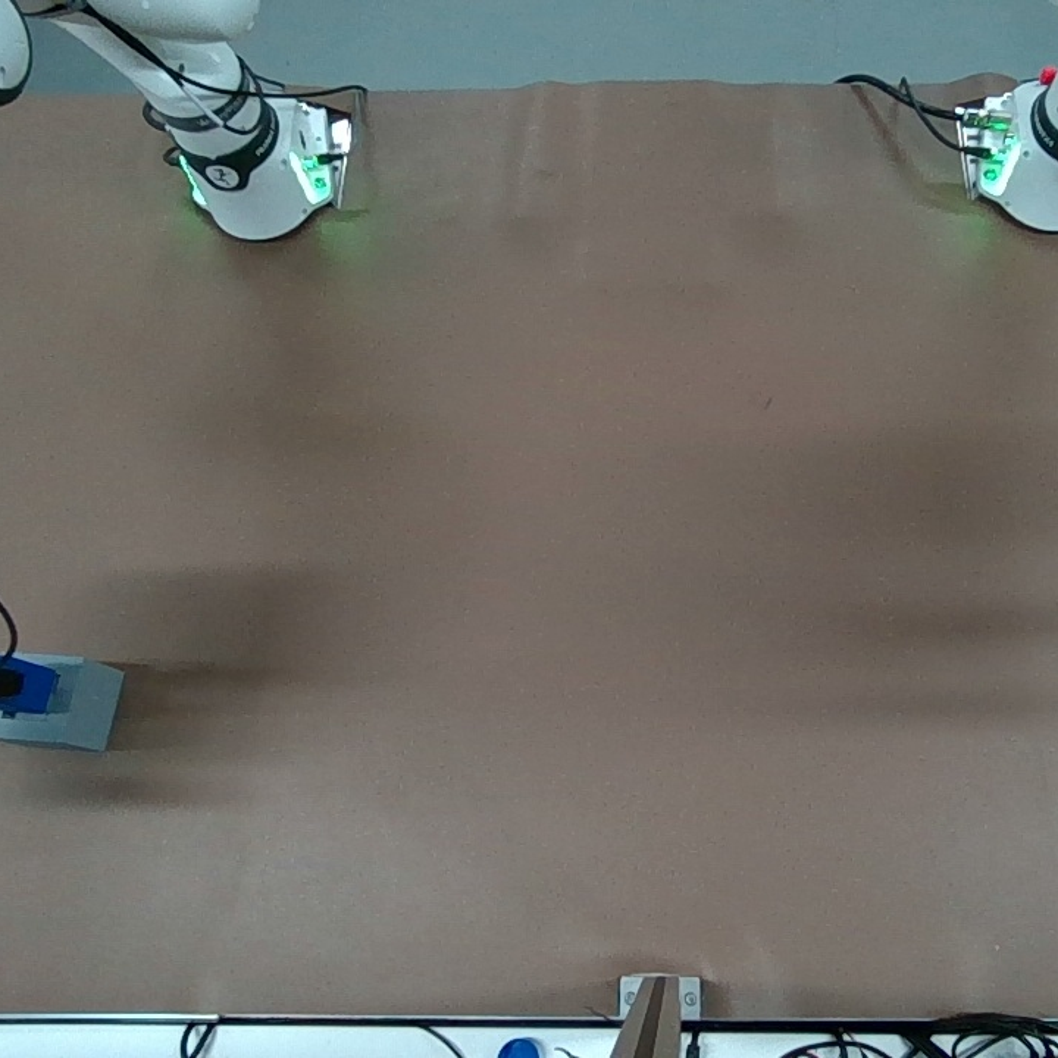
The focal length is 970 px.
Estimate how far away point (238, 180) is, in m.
1.202
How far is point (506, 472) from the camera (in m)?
1.177
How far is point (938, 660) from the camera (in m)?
1.076
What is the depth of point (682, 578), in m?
1.120
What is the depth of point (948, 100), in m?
1.326
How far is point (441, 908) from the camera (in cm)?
99.7
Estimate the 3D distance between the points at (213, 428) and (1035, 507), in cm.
100.0
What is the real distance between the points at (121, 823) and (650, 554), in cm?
64.0
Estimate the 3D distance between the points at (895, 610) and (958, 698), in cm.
11.7
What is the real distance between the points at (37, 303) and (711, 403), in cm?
89.2
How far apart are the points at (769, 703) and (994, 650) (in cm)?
25.9
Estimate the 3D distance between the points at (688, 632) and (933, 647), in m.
0.274
